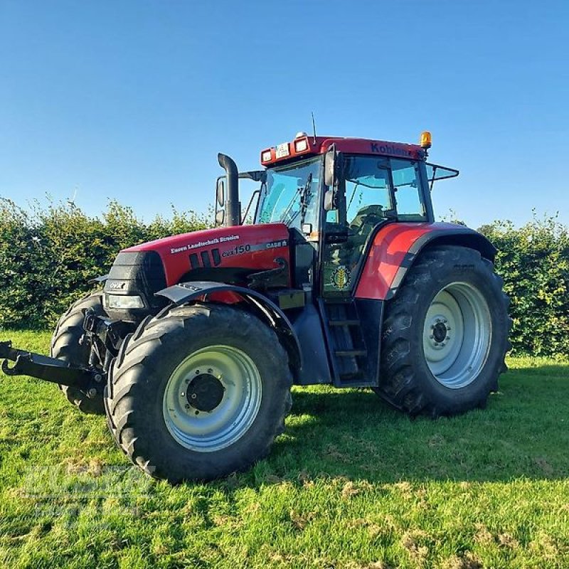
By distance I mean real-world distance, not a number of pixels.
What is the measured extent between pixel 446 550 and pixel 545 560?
1.60 feet

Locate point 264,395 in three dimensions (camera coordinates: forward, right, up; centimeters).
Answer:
(366, -15, -81)

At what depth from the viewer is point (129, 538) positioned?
270cm

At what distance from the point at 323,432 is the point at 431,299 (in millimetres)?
1607

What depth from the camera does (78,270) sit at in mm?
9781

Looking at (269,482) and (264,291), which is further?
(264,291)

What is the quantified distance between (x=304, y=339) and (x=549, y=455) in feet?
6.95

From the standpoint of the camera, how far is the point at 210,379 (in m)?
3.63

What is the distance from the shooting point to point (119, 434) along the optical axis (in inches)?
127

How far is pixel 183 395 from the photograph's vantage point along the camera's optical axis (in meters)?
3.57

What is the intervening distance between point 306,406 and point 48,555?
299 centimetres

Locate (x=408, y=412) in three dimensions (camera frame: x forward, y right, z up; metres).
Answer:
(4.65, 1.15, -1.19)

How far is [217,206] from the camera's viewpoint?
17.6 feet

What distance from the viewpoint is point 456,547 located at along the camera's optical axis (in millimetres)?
2652

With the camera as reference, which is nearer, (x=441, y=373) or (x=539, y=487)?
(x=539, y=487)

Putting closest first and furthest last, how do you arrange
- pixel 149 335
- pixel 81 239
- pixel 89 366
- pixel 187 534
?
pixel 187 534, pixel 149 335, pixel 89 366, pixel 81 239

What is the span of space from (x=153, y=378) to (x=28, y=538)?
107 cm

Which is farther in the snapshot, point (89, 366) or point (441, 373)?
point (441, 373)

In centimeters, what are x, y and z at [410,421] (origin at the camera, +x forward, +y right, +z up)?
(459, 116, -125)

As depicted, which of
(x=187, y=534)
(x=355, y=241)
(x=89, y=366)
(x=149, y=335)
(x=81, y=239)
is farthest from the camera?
(x=81, y=239)

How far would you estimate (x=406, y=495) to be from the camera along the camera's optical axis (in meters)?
3.19

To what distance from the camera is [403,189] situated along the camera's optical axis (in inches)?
210

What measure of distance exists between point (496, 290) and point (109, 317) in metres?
3.86
